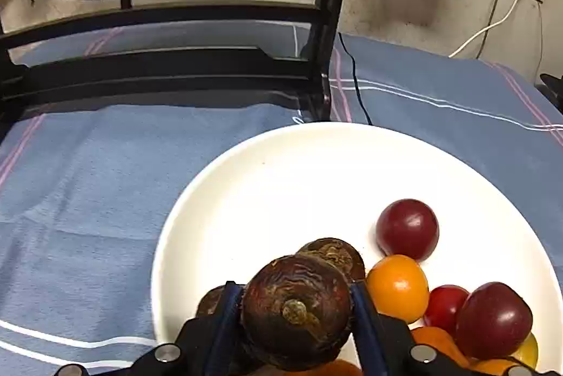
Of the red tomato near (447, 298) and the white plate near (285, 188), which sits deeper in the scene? white plate
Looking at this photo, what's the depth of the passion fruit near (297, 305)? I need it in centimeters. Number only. 10.2
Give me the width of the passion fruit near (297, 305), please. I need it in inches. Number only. 1.4
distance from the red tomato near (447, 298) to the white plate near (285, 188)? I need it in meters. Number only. 0.127
